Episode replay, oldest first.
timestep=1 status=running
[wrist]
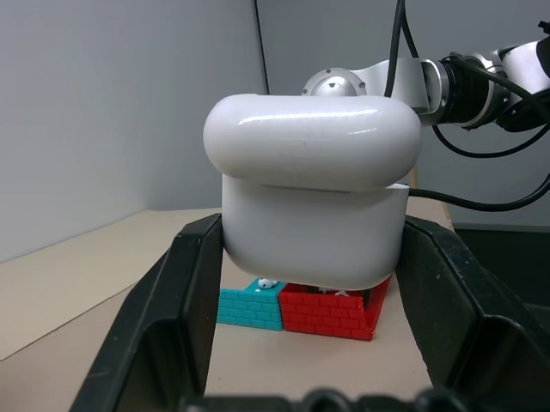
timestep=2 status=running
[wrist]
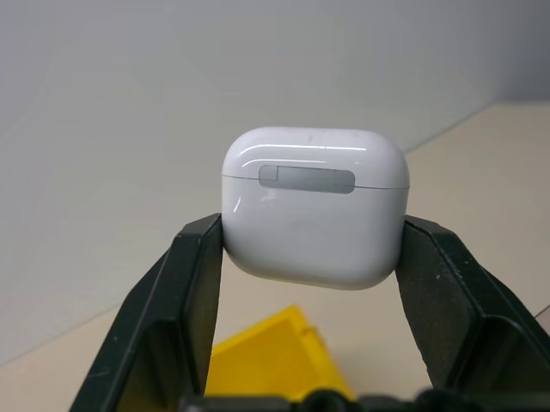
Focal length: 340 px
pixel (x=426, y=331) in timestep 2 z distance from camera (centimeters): 7.5
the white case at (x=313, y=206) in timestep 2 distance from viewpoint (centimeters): 8.7
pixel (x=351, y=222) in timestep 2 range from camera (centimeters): 8.5
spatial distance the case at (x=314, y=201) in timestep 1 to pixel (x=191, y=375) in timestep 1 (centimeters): 4.7
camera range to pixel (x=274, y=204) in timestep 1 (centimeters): 8.6
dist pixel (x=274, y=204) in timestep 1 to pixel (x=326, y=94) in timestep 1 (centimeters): 21.6
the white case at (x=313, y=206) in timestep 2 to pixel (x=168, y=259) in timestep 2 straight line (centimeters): 3.8
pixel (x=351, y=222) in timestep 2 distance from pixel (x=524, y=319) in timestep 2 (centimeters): 4.0
